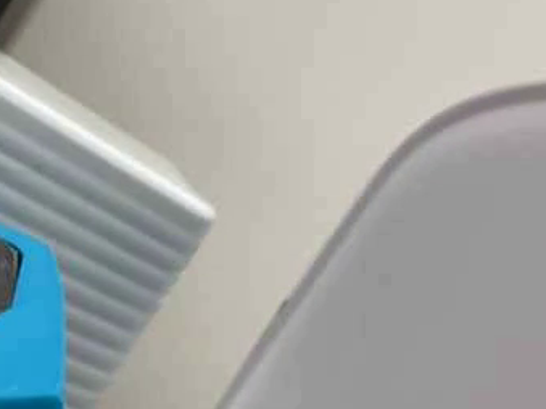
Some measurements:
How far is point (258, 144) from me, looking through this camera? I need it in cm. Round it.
approx. 77 cm

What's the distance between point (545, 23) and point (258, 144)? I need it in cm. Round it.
approx. 29 cm

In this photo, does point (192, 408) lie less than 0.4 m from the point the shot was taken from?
no

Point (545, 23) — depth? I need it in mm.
approx. 715 mm

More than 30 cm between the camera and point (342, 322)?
no

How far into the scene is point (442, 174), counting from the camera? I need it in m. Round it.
approx. 0.15 m

